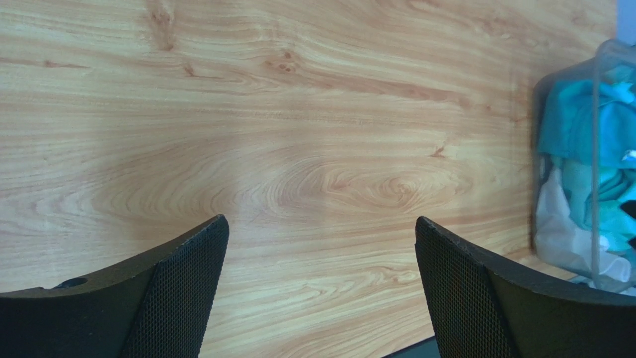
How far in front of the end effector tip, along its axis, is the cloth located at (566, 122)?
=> about 10.1 in
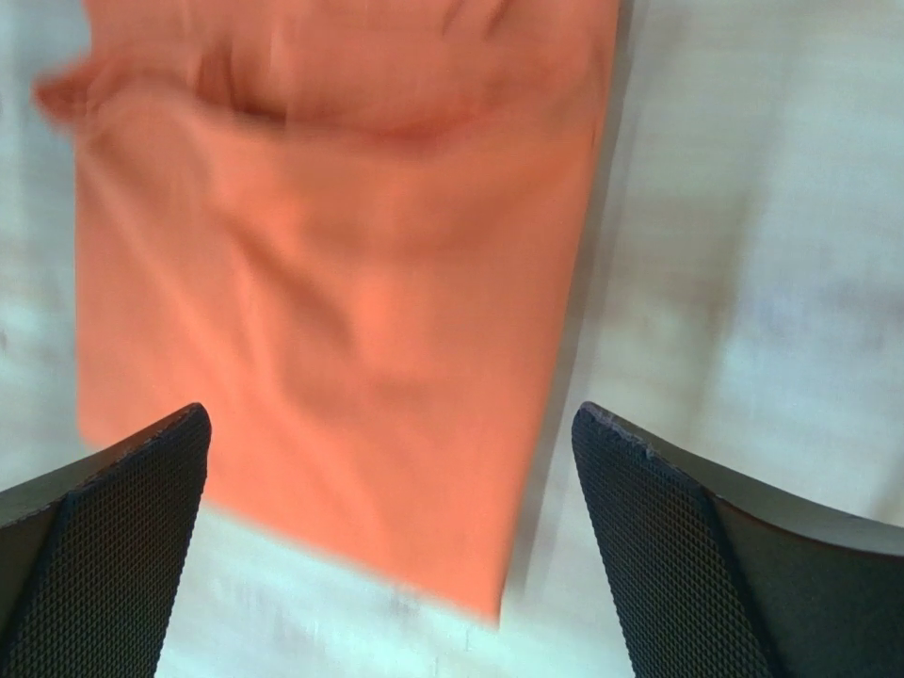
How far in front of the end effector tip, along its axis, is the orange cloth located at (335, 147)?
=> about 4.7 in
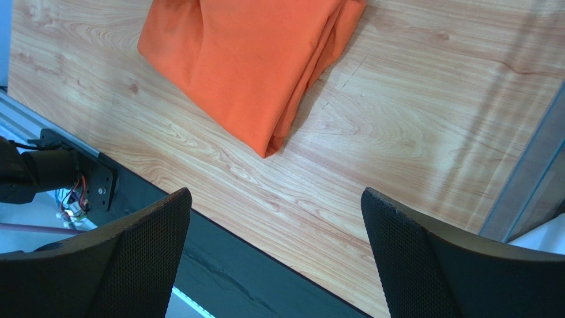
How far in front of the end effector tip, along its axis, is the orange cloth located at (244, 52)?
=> about 7.1 in
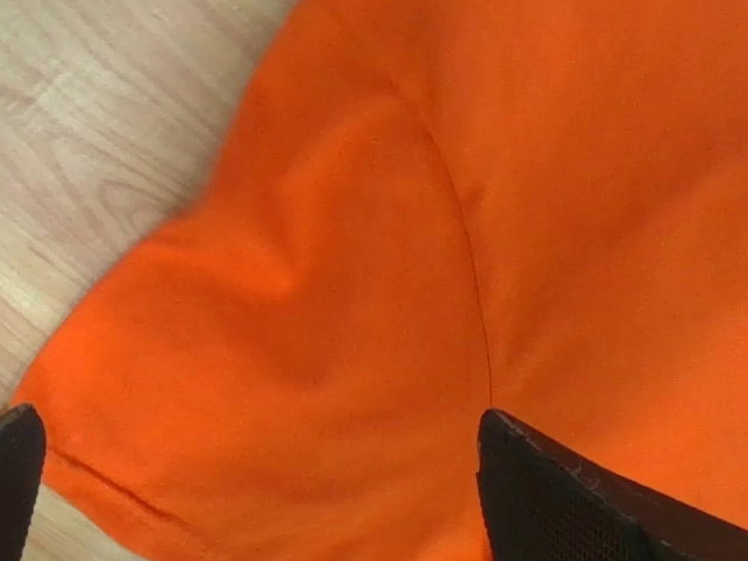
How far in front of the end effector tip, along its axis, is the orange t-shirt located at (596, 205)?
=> about 4.1 in
